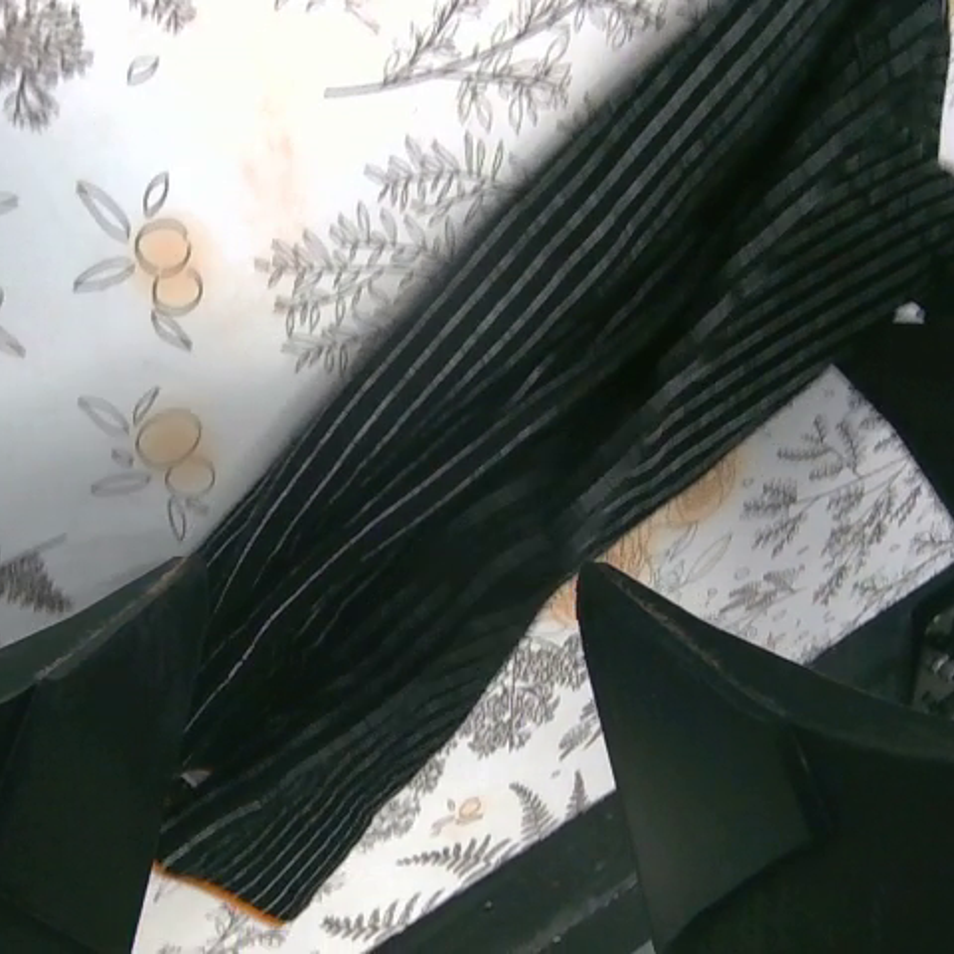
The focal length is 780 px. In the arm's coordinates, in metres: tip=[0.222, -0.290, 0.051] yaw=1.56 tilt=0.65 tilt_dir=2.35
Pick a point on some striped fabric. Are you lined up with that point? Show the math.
Striped fabric: pixel (746, 213)
Going straight down, the gripper lands at: (335, 522)
Gap right in the picture ≈ 0.097 m
Gap up in the picture ≈ 0.061 m
Picture right, in the arm's axes = (cos(yaw), sin(yaw)) = (cos(1.56), sin(1.56)) = (0.011, 1.000)
Picture up, in the arm's axes = (-sin(yaw), cos(yaw)) = (-1.000, 0.011)
Move = gap right × picture right + gap up × picture up = 0.097 × (0.011, 1.000) + 0.061 × (-1.000, 0.011) = (-0.060, 0.098) m
Goal = tip + move = (0.222, -0.290) + (-0.060, 0.098) = (0.162, -0.192) m
Length of the move = √((-0.060)² + 0.098²) = 0.115 m
Lined up (within 0.02 m)? 0.115 ≥ 0.02, so no
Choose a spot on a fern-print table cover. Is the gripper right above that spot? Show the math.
Fern-print table cover: pixel (98, 237)
Going straight down, the gripper lands at: (335, 522)
Gap right in the picture ≈ -0.039 m
Gap up in the picture ≈ 0.062 m
Picture right, in the arm's axes = (cos(yaw), sin(yaw)) = (cos(1.56), sin(1.56)) = (0.011, 1.000)
Picture up, in the arm's axes = (-sin(yaw), cos(yaw)) = (-1.000, 0.011)
Move = gap right × picture right + gap up × picture up = -0.039 × (0.011, 1.000) + 0.062 × (-1.000, 0.011) = (-0.062, -0.038) m
Goal = tip + move = (0.222, -0.290) + (-0.062, -0.038) = (0.160, -0.328) m
Length of the move = √((-0.062)² + (-0.038)²) = 0.073 m
Lined up (within 0.02 m)? 0.073 ≥ 0.02, so no
